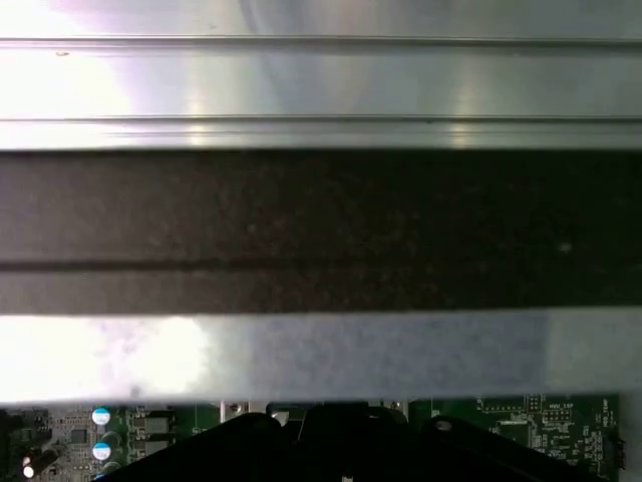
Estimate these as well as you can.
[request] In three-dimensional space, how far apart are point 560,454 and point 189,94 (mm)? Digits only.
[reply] 248
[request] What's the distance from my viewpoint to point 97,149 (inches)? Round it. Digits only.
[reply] 8
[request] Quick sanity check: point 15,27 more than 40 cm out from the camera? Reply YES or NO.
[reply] NO
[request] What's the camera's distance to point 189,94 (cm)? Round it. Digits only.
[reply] 20
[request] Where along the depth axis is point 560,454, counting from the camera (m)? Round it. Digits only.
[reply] 0.18
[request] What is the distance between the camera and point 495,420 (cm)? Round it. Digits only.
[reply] 18
